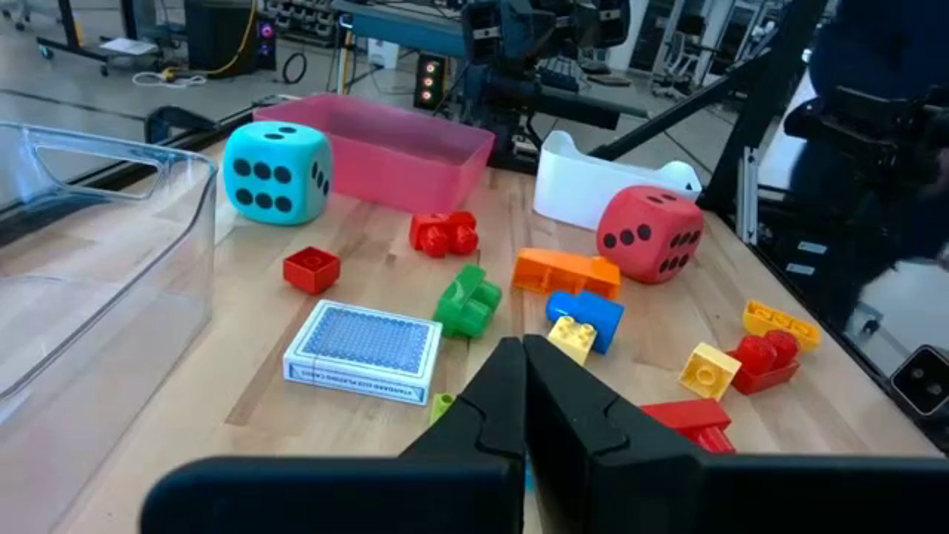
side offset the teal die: left by 19.2 centimetres
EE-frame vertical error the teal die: up by 0.7 centimetres
